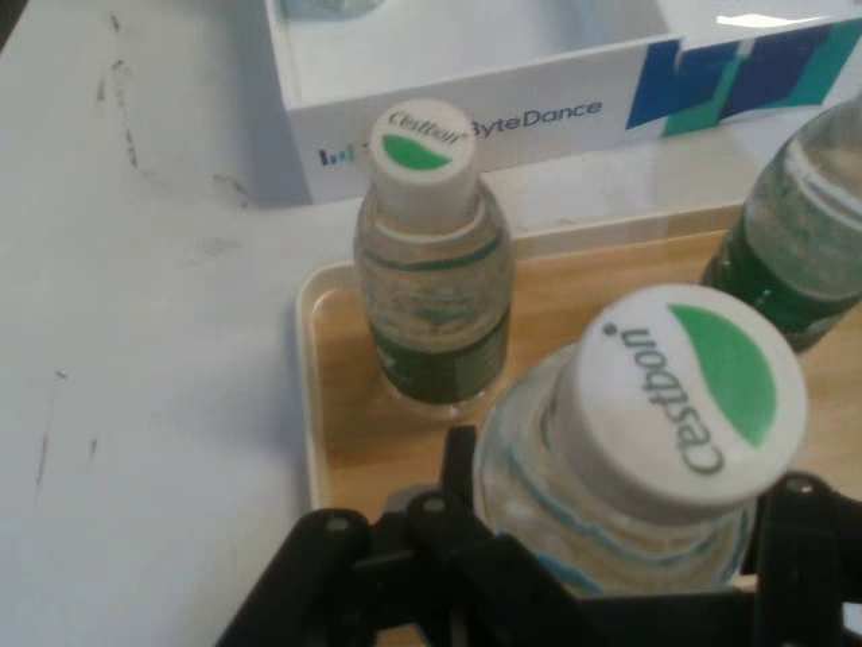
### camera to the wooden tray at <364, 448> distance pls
The depth is 15.3 inches.

